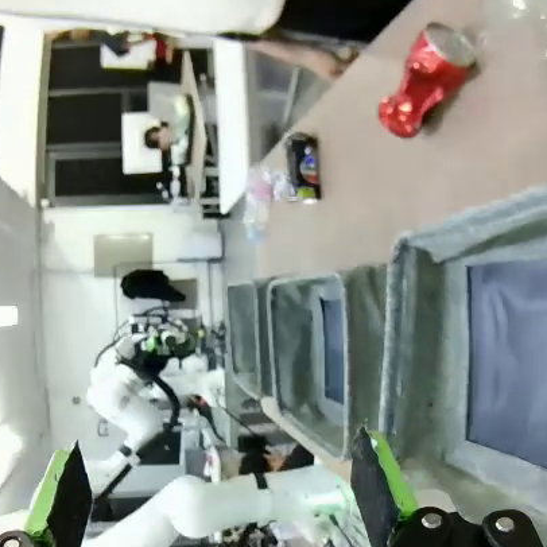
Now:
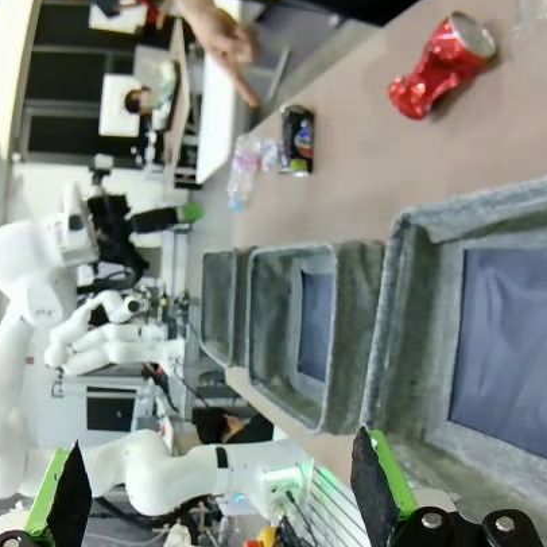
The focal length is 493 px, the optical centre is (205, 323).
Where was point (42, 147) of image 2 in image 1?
[69, 191]
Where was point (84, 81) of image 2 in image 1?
[102, 122]
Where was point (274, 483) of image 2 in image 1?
[317, 507]
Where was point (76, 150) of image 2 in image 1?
[102, 190]
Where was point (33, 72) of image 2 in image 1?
[51, 117]
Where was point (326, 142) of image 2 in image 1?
[330, 167]
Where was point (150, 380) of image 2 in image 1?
[195, 411]
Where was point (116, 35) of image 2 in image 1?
[129, 73]
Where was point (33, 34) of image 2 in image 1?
[47, 79]
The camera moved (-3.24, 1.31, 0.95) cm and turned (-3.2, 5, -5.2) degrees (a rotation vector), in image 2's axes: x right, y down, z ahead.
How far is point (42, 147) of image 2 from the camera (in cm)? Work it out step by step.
Same point in image 1: (69, 191)
Lens distortion: too large to triangulate
Depth by eye ≈ 600.2 cm
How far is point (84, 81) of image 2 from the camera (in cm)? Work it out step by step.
Same point in image 1: (102, 122)
Lens distortion: too large to triangulate
Depth by eye ≈ 585.5 cm
